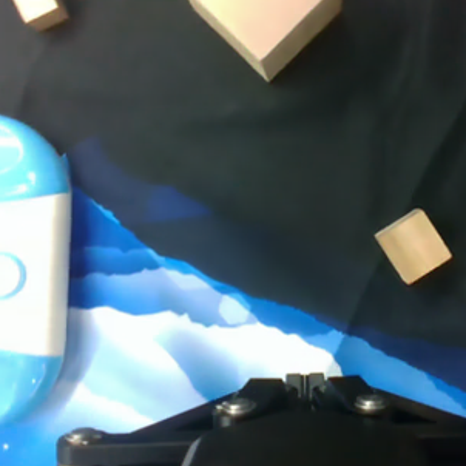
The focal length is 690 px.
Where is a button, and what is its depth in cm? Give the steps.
Position in the image: (2, 269)
Edges: (1, 253), (1, 298)
Span in the image = 298 − 253 = 45 px
Actual span ≈ 2.4 cm
Distance = focal length × actual span ÷ span in the image = 690 × 2.4 ÷ 45 = 36.8 cm
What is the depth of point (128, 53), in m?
0.41
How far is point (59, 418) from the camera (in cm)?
40.1
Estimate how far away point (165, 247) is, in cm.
40.4
